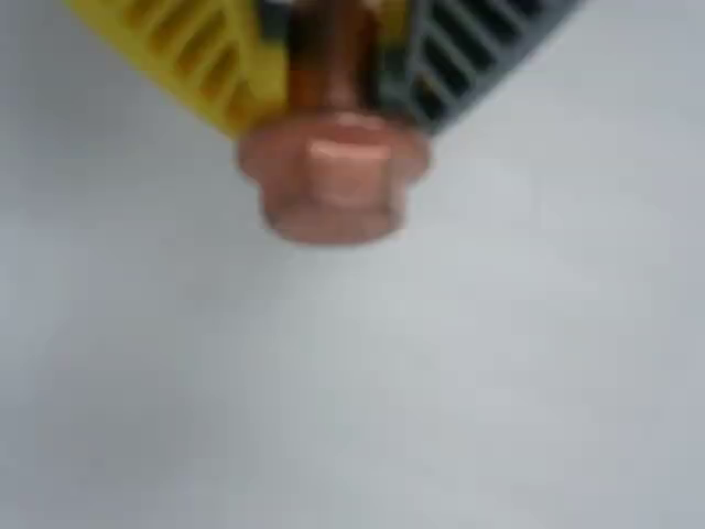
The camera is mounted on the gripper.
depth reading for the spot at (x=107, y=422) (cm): 17.3
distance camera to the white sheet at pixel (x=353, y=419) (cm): 17.4
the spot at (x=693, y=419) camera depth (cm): 17.5
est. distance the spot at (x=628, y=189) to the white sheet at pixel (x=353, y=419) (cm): 15.1
